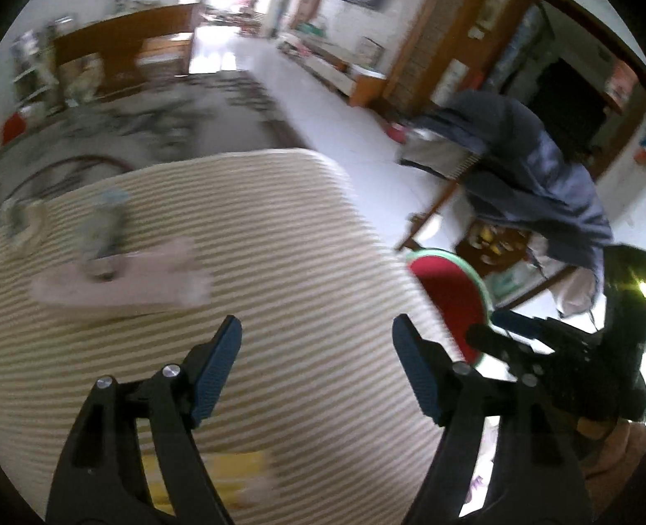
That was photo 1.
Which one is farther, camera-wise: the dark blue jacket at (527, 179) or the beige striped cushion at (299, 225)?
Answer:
the dark blue jacket
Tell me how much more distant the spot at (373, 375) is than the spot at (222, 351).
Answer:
5 inches
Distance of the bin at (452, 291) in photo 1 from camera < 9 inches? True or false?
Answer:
false
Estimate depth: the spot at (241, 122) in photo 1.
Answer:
14 inches
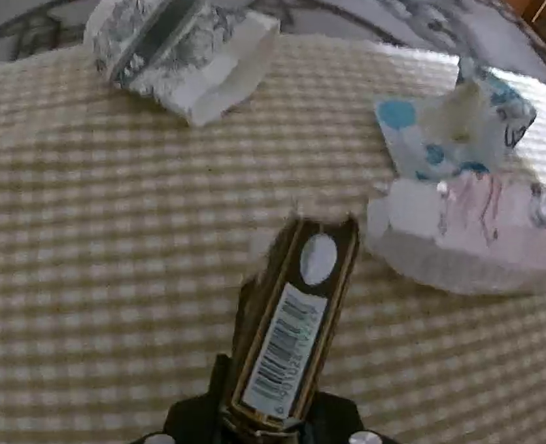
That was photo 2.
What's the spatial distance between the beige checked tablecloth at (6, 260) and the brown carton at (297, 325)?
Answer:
5 inches
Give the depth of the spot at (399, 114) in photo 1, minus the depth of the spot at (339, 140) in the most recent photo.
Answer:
70 inches
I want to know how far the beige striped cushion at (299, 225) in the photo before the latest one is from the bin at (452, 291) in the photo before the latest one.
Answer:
15 inches
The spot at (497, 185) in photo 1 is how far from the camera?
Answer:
18 inches
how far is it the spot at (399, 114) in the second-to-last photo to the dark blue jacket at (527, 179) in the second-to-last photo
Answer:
79 inches
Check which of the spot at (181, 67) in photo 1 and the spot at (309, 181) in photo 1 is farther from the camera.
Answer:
the spot at (181, 67) in photo 1
